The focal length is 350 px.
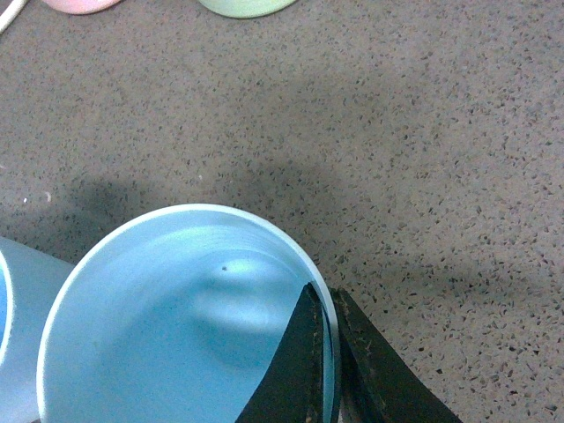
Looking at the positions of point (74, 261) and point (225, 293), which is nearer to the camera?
point (225, 293)

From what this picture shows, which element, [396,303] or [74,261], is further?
[74,261]

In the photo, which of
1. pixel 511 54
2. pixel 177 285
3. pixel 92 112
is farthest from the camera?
pixel 92 112

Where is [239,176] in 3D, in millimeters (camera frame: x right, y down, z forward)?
(-25, -22, 201)

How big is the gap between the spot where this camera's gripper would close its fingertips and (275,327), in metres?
0.057

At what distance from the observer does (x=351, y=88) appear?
0.667 ft

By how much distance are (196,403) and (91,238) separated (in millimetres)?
127

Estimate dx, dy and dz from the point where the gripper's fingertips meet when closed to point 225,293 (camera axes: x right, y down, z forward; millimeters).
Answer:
(-33, 11, 51)

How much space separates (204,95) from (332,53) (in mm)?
84

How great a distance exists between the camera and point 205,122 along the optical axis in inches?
8.52

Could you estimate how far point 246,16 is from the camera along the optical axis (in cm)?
22.9

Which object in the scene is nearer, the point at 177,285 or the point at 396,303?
the point at 177,285

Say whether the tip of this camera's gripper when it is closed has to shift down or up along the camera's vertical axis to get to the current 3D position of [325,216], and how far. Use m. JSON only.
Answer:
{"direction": "up", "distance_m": 0.022}

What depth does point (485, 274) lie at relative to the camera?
160mm

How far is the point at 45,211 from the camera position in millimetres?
221

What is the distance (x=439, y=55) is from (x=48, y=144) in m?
0.256

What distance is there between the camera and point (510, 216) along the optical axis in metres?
0.165

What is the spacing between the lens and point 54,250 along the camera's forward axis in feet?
0.691

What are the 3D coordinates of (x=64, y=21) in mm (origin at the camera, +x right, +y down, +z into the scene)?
(-171, -152, 272)

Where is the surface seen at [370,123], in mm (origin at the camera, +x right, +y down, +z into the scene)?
(49, -51, 194)

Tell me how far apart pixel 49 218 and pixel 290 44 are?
0.187 meters

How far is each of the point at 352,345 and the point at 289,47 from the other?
20.0 cm

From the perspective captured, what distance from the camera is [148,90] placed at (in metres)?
0.234

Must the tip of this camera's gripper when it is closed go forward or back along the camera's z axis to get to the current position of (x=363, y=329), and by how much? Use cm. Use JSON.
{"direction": "back", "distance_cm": 2.2}

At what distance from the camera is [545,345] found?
14.7 centimetres

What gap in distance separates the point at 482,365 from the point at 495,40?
6.76 inches

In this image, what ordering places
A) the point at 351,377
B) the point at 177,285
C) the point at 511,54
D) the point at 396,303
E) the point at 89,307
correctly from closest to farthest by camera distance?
the point at 351,377 → the point at 89,307 → the point at 177,285 → the point at 396,303 → the point at 511,54
